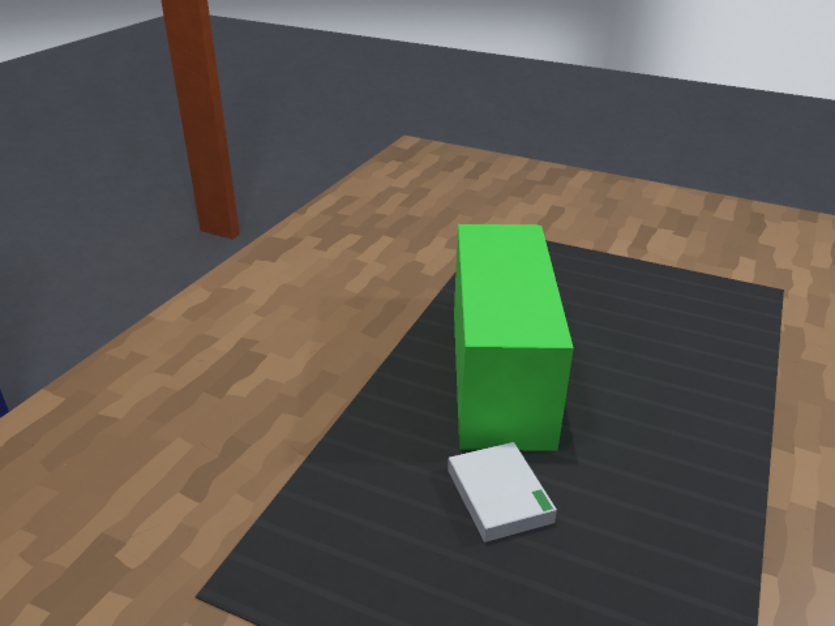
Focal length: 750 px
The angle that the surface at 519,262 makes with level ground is 0°.
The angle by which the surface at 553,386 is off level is 90°.
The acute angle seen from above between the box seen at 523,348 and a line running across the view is 89°.
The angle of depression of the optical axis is 34°.
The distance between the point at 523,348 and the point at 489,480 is 110 mm.
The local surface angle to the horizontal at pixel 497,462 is 0°.
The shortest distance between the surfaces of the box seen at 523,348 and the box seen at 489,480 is 6 mm.
